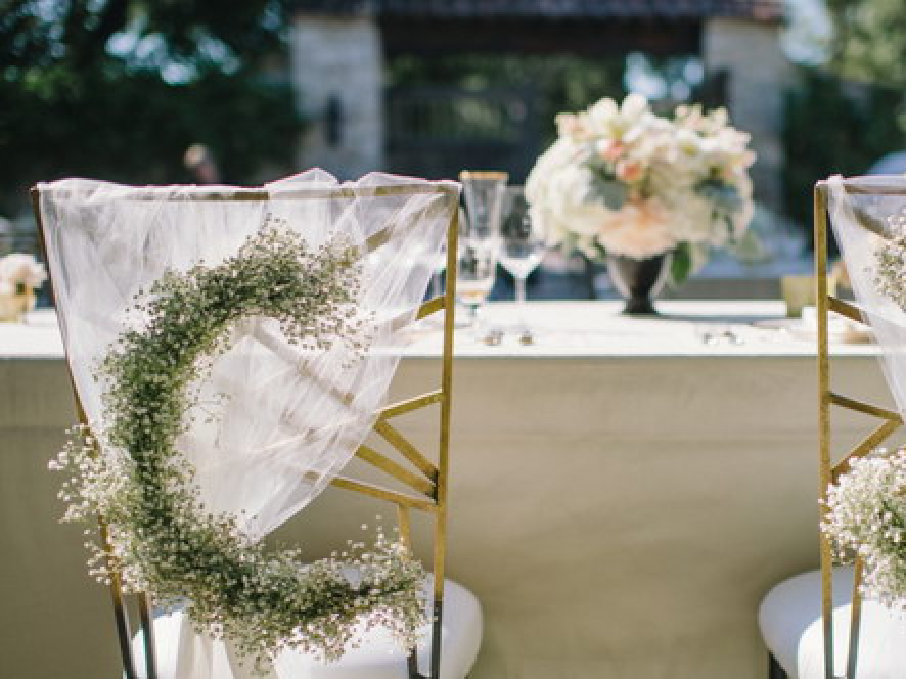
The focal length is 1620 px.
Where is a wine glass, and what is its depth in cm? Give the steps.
Location: (520, 248)
Edges: (516, 187), (526, 342)
Span in the image = √((526 - 516)² + (342 - 187)²) = 155 px
Actual span ≈ 20.6 cm
Distance from the camera = focal length × actual span / span in the image = 1620 × 20.6 / 155 = 215.3 cm
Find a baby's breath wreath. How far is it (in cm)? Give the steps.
Location: (164, 475)
Edges: (197, 266), (262, 667)
Span in the image = √((262 - 197)² + (667 - 266)²) = 406 px
Actual span ≈ 38.1 cm
Distance from the camera = focal length × actual span / span in the image = 1620 × 38.1 / 406 = 152.0 cm
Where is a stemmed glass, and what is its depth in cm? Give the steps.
Location: (479, 238)
Edges: (473, 330), (485, 170)
Span in the image = √((485 - 473)² + (330 - 170)²) = 160 px
Actual span ≈ 20.7 cm
Distance from the camera = focal length × actual span / span in the image = 1620 × 20.7 / 160 = 209.6 cm
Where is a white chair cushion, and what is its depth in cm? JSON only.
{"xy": [363, 665], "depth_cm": 161.1}
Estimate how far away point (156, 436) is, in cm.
150.7
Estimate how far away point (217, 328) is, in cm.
150.7
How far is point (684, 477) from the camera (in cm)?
189.5
